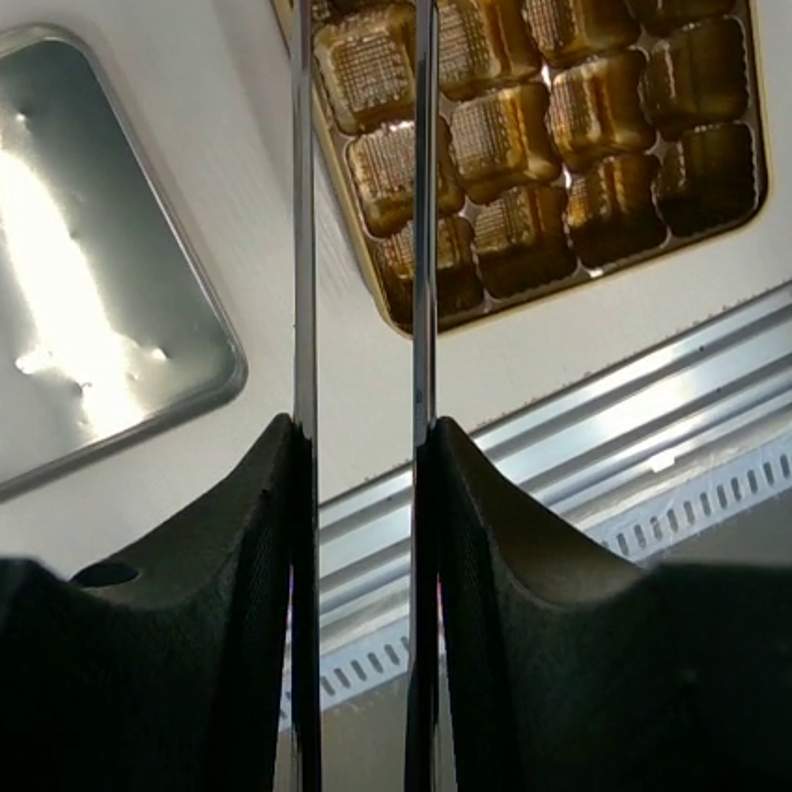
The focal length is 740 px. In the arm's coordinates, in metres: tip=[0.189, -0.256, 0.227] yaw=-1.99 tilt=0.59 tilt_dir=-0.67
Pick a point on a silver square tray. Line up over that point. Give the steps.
Silver square tray: at (8, 268)
Going straight down, the gripper lands at: (295, 255)
Gap right in the picture ≈ -0.130 m
Gap up in the picture ≈ -0.002 m
Picture right, in the arm's axes = (cos(yaw), sin(yaw)) = (cos(-1.99), sin(-1.99)) = (-0.407, -0.913)
Picture up, in the arm's axes = (-sin(yaw), cos(yaw)) = (0.913, -0.407)
Move = gap right × picture right + gap up × picture up = -0.130 × (-0.407, -0.913) + (-0.002) × (0.913, -0.407) = (0.051, 0.120) m
Goal = tip + move = (0.189, -0.256) + (0.051, 0.120) = (0.240, -0.136) m
Distance to move = √(0.051² + 0.120²) = 0.130 m
Lined up already (within 0.02 m)? 0.130 ≥ 0.02, so no
